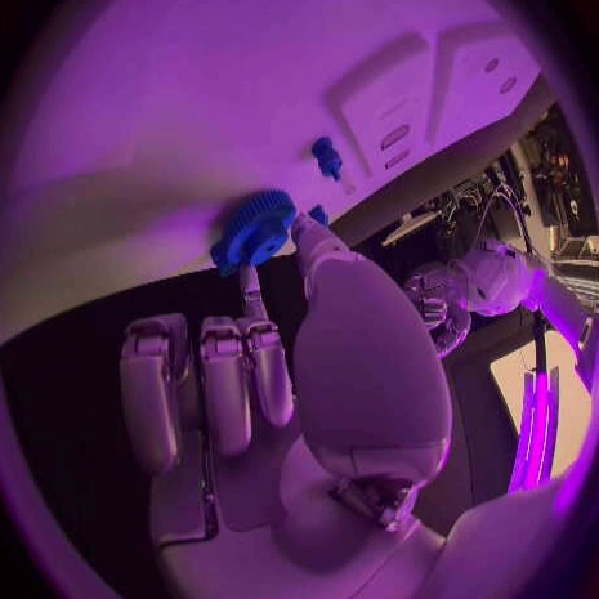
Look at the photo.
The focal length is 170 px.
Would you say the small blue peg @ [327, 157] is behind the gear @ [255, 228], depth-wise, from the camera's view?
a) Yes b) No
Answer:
b
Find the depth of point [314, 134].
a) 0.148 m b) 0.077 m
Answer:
b
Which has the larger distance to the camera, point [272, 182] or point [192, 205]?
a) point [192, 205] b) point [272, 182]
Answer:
b
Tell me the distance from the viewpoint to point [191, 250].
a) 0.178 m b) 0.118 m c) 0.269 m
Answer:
b
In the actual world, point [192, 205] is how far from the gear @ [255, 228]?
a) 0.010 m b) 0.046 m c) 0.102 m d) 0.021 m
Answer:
b
